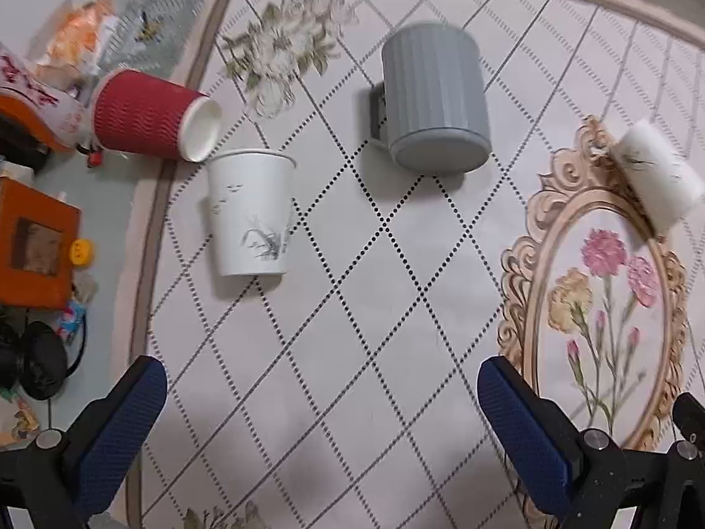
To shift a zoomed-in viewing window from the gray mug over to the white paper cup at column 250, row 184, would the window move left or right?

left

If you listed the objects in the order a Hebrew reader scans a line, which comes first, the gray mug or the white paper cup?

the gray mug

